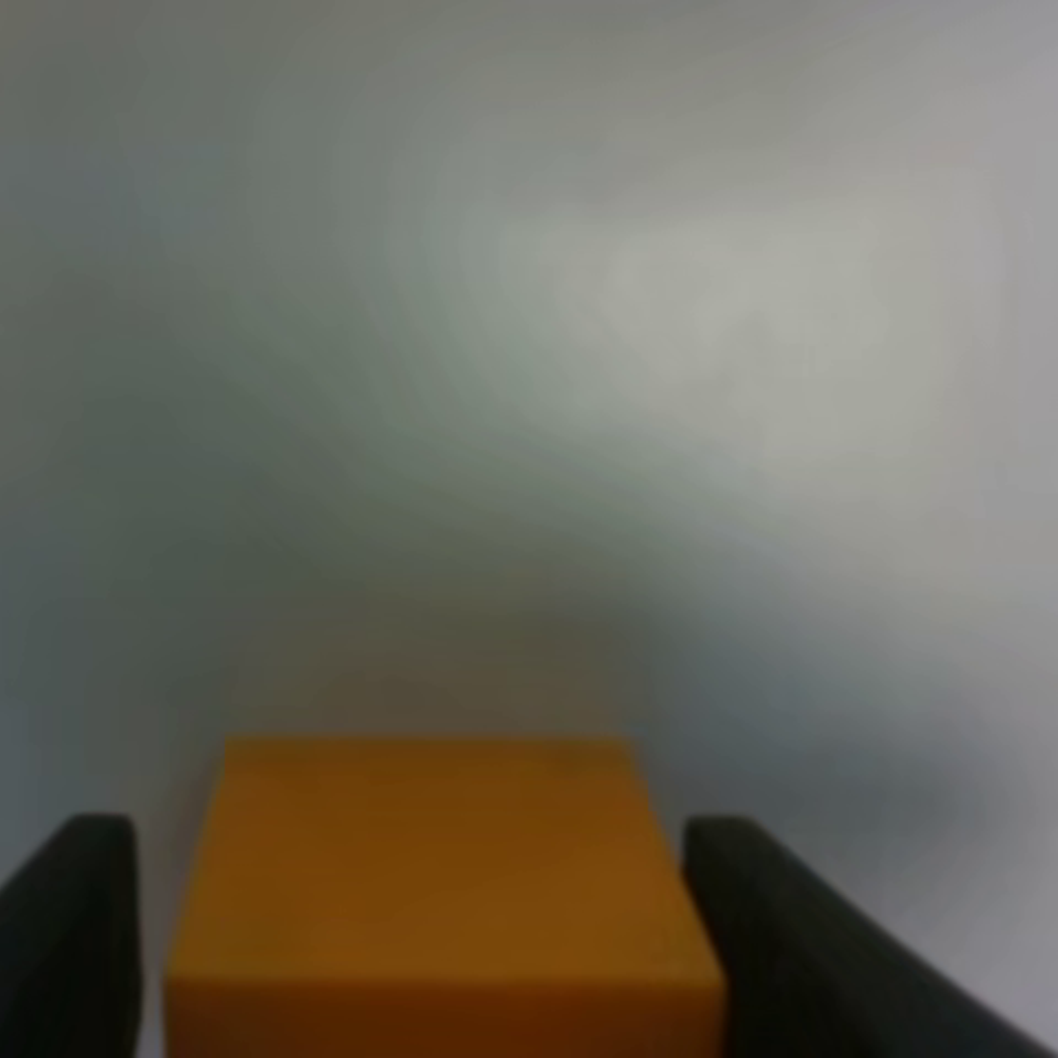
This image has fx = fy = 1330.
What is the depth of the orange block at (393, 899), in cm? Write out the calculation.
Physical size ≈ 3.9 cm
Edges: (188, 899), (686, 899)
Apparent size = 686 − 188 = 498 px
Depth = focal length × physical size ÷ apparent size = 1330 × 3.9 ÷ 498 = 10.4 cm
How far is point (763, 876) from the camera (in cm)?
10.6
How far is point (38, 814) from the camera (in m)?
0.135
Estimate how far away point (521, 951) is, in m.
0.101
